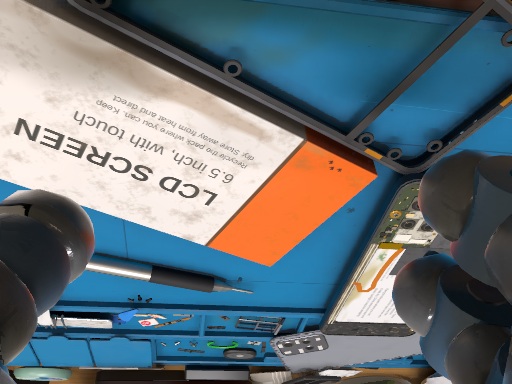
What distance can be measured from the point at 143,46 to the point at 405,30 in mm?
93

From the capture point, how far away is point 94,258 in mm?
247

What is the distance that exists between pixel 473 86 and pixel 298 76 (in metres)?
0.071

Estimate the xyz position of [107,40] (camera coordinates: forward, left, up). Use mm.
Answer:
(145, 48, 49)

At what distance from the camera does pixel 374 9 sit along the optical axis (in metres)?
0.153

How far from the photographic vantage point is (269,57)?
0.166m

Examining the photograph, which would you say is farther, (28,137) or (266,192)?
(266,192)

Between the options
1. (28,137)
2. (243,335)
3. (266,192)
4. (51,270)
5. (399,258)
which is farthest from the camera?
(243,335)

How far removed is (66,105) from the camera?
0.161m

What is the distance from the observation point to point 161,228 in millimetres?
217

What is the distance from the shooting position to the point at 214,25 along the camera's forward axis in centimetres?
15.6

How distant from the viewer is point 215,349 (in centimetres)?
35.3

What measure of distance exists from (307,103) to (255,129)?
0.026 metres

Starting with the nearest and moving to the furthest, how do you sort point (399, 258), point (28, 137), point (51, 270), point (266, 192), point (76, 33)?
point (51, 270) < point (76, 33) < point (28, 137) < point (266, 192) < point (399, 258)

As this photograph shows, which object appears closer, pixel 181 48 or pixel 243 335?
pixel 181 48

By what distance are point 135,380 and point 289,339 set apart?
0.142 meters

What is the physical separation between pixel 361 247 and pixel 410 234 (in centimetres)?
2.7

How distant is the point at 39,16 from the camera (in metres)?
0.137

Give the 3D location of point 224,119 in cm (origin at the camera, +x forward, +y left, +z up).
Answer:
(16.9, 1.2, 2.7)

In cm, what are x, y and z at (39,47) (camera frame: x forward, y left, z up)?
(14.4, 7.0, 4.7)

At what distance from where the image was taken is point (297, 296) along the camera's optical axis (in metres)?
0.297

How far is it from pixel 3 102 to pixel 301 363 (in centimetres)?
29.7

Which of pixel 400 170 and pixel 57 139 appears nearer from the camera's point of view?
pixel 57 139
